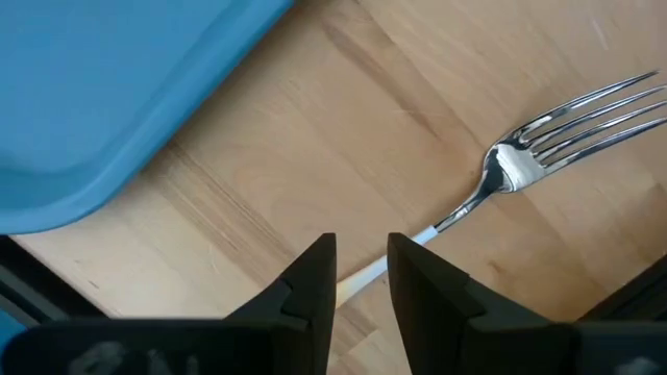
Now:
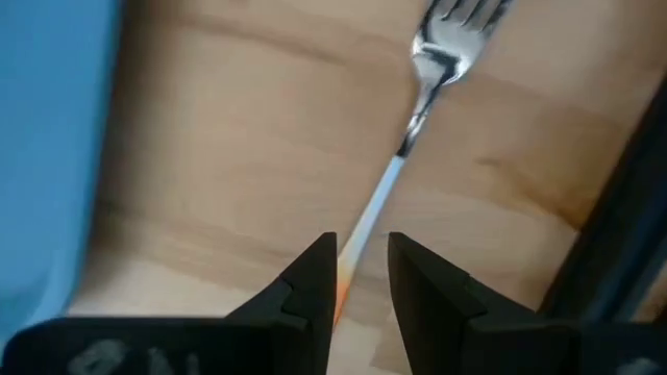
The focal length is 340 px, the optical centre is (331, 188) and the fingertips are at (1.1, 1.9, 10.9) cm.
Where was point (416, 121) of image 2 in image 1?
[460, 209]
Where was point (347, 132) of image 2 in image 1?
[403, 189]
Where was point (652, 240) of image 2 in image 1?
out of view
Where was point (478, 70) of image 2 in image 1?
[526, 194]
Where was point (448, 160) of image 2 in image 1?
[468, 250]
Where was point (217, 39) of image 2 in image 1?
[343, 58]
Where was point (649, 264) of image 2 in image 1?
out of view
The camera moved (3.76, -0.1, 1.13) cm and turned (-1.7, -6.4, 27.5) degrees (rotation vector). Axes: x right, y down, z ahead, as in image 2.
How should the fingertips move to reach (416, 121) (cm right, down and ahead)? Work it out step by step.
Same point in image 1: (460, 209)
Lens distortion: small
With the camera's turn undone = (460, 209) rotated by (1.7, 6.4, -27.5) degrees = (497, 126)
Shift in x = 497 - 416 = 81 px
Pixels from centre = 497 - 331 = 166 px
Depth = (focal length × move right - pixels from centre × move ahead) / shift = (340 × 3.76 - 166 × 1.13) / 81 = (1278.4 - 187.58) / 81 = 1090.82 / 81 = 13.5 cm
Right of the camera = (x - centre x) × depth / focal length = (416 - 331) × 13.5 / 340 = 3.4 cm
Down from the camera = (y - centre y) × depth / focal length = (121 - 188) × 13.5 / 340 = -2.7 cm
From the fingertips = (right, down, depth) - fingertips = (3.4, -2.7, 13.5) - (1.1, 1.9, 10.9) = (2.3, -4.6, 2.6) cm
Would closing now pinch that exact spot? no
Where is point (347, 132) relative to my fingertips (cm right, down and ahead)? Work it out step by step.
Same point in image 1: (403, 189)
Lens distortion: small
With the camera's turn undone = (403, 189) rotated by (1.7, 6.4, -27.5) degrees = (432, 136)
Shift in x = 432 - 347 = 85 px
Pixels from centre = 432 - 331 = 101 px
Depth = (focal length × move right - pixels from centre × move ahead) / shift = (340 × 3.76 - 101 × 1.13) / 85 = (1278.4 - 114.13) / 85 = 1164.27 / 85 = 13.7 cm
Right of the camera = (x - centre x) × depth / focal length = (347 - 331) × 13.7 / 340 = 0.6 cm
Down from the camera = (y - centre y) × depth / focal length = (132 - 188) × 13.7 / 340 = -2.3 cm
From the fingertips = (right, down, depth) - fingertips = (0.6, -2.3, 13.7) - (1.1, 1.9, 10.9) = (-0.5, -4.2, 2.8) cm
Would closing now pinch that exact spot? no
